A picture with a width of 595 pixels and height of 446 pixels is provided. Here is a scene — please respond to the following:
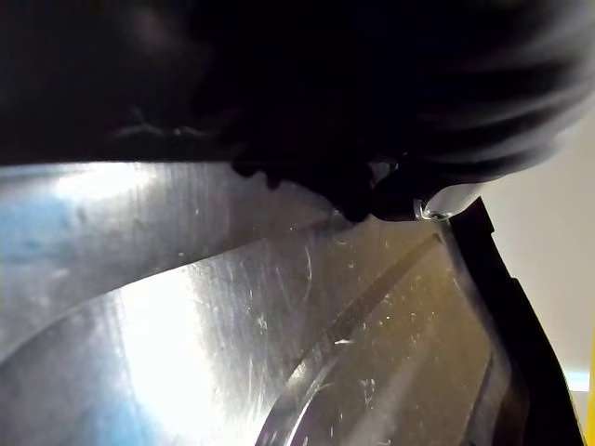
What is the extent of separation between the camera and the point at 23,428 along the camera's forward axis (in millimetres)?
33

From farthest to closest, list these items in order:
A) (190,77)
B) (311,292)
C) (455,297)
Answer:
(455,297), (311,292), (190,77)

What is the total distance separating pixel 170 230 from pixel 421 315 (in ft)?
0.373

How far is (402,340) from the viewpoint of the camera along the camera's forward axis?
0.114 m

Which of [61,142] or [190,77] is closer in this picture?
[61,142]

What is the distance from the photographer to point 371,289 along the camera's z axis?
0.348 ft

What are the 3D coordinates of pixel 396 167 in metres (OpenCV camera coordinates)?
(0.029, -0.020, 0.089)

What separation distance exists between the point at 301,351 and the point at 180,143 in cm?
6.4

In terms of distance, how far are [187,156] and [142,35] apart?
0.030 meters

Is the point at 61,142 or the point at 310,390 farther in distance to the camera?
the point at 310,390

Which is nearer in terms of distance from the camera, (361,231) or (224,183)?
(224,183)

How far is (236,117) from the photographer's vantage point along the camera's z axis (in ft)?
0.233

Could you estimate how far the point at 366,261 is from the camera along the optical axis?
10.3cm

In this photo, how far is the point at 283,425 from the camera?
70mm

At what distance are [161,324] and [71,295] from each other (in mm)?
15

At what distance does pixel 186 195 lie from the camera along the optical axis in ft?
0.217

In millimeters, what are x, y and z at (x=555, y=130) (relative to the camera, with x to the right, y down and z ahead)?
(38, -15, 42)

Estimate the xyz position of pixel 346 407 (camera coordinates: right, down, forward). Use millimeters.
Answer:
(12, 52, 83)

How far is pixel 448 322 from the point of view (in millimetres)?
154

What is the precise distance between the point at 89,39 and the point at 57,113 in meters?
0.012

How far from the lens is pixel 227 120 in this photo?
7.1 cm

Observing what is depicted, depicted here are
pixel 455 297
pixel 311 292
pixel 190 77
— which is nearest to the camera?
pixel 190 77

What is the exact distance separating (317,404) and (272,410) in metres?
0.012
